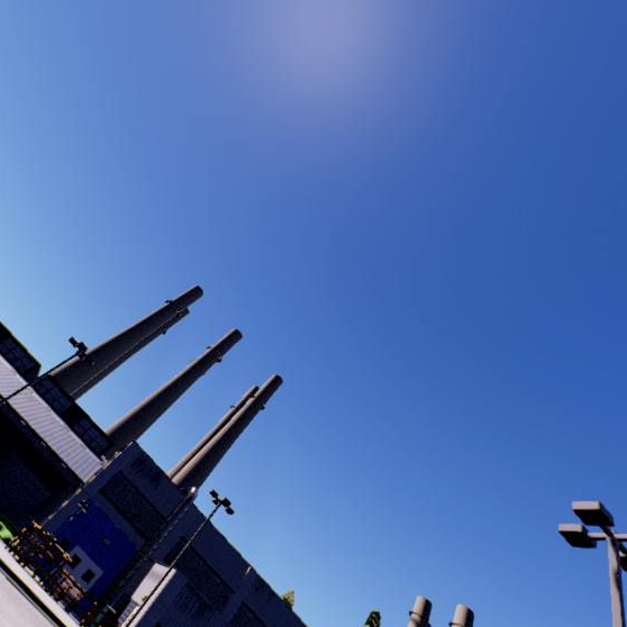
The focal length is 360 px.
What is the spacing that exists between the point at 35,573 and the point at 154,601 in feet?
24.0

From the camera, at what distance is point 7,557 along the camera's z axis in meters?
18.9

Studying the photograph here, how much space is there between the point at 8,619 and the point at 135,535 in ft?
69.5

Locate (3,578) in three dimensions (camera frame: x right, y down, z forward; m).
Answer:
(-13.90, 11.81, 16.23)

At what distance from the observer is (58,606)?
67.8ft

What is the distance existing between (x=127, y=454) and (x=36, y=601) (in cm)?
1534

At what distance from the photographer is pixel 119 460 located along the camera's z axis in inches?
1245

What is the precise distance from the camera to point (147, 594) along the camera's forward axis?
2510cm

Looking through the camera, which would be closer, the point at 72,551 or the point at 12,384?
the point at 72,551

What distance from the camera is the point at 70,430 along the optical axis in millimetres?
36834

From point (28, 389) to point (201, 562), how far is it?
2365 cm

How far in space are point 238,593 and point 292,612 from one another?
6.11 metres

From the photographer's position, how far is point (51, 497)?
33.7 metres

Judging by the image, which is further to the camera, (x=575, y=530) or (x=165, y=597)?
(x=165, y=597)

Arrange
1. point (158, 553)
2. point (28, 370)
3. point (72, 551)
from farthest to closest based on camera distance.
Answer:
point (28, 370)
point (158, 553)
point (72, 551)

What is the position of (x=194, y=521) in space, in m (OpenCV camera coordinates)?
(-10.90, 18.92, 33.36)

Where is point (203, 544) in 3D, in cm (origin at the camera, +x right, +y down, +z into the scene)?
(-997, 2072, 3310)

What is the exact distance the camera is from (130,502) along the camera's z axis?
31.2 metres

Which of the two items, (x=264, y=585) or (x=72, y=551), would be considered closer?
(x=72, y=551)

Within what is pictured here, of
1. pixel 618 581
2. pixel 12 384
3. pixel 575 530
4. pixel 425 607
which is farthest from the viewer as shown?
pixel 425 607

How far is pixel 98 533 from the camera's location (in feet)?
95.6

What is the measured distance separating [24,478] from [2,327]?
54.3ft

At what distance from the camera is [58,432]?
34006 mm
